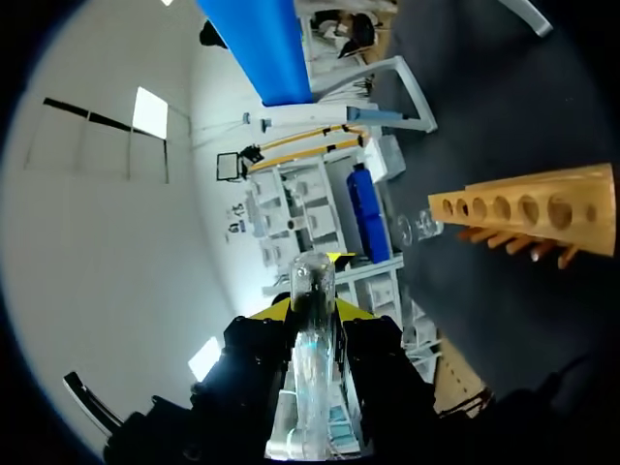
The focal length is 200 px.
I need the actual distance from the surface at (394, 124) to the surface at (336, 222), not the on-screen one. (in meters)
Somewhere around 1.54 m.
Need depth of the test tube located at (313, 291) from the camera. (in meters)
0.12 m or so.
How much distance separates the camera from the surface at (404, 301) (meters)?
2.07 m from the camera.
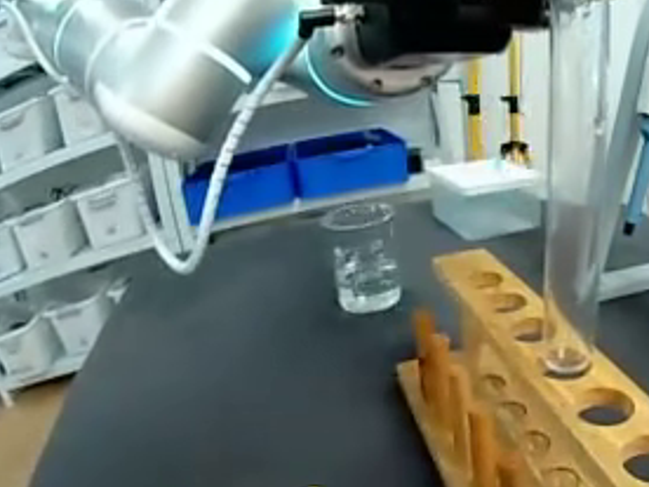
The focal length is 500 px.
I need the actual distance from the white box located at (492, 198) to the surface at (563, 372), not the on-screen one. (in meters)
Somewhere around 0.40 m.
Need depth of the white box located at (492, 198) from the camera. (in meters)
0.54 m or so.
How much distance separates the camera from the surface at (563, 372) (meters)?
0.17 m from the camera.
